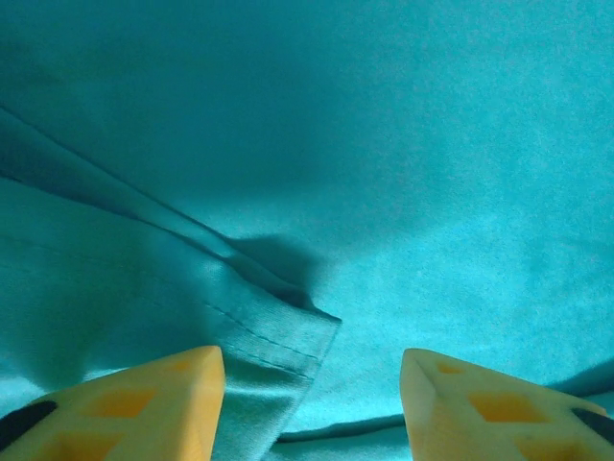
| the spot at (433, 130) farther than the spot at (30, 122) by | 1.0 in. |
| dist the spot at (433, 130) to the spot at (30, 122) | 3.9 in. |
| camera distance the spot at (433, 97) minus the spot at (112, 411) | 1.2 in. |
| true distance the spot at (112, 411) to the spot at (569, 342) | 6.9 in. |
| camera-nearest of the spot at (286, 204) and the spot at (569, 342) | The spot at (286, 204). |
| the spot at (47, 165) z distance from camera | 3.3 in. |
